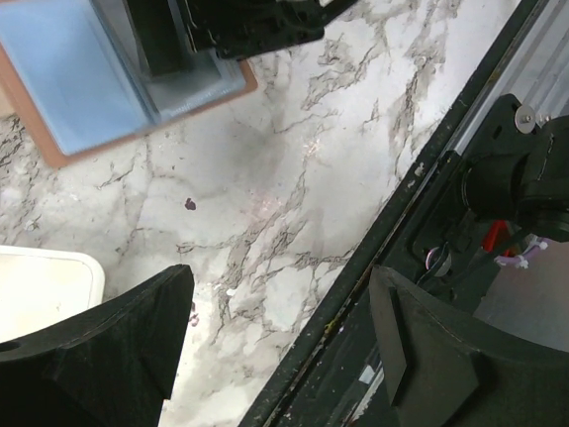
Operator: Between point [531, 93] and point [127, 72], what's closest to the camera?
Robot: point [127, 72]
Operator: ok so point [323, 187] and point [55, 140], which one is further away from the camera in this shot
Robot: point [323, 187]
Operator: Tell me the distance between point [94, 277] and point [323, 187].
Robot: 7.4 in
